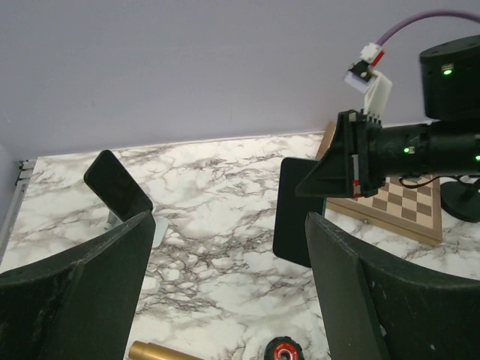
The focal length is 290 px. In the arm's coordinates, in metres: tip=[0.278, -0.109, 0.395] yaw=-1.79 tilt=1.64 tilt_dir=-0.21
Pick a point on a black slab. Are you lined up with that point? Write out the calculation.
Black slab: at (116, 184)
Where the gripper would land, going straight down: below the picture
Gap right in the picture ≈ -0.182 m
Gap up in the picture ≈ 0.241 m
Picture right, in the arm's axes = (cos(yaw), sin(yaw)) = (cos(-1.79), sin(-1.79)) = (-0.217, -0.976)
Picture up, in the arm's axes = (-sin(yaw), cos(yaw)) = (0.976, -0.217)
Move = gap right × picture right + gap up × picture up = -0.182 × (-0.217, -0.976) + 0.241 × (0.976, -0.217) = (0.275, 0.125) m
New position = tip + move = (0.278, -0.109) + (0.275, 0.125) = (0.553, 0.016) m
Length of the move = √(0.275² + 0.125²) = 0.302 m
Lined up (within 0.02 m)? 0.302 ≥ 0.02, so no
